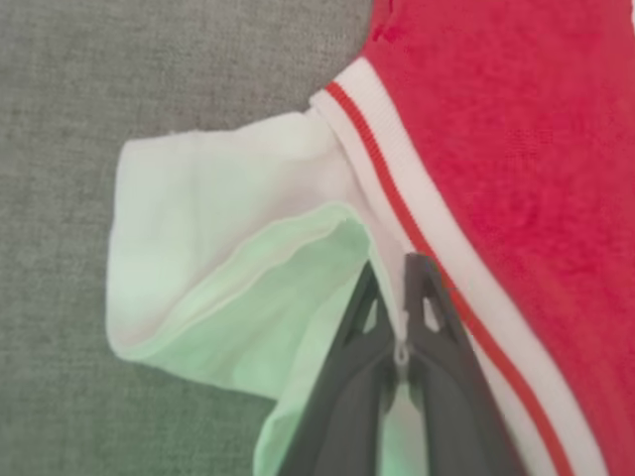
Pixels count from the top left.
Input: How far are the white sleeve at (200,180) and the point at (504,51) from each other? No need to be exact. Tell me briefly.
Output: Around 90 millimetres, point to point.
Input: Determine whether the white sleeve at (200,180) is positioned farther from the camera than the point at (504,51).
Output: No
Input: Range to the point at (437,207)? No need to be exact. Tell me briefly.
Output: The point at (437,207) sits about 115 millimetres away.
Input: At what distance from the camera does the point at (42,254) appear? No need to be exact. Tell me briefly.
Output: The camera is 119 millimetres from the point at (42,254).
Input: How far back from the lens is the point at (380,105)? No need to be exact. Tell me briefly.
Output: Around 119 millimetres.
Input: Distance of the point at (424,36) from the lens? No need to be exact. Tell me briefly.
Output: Maybe 127 millimetres.
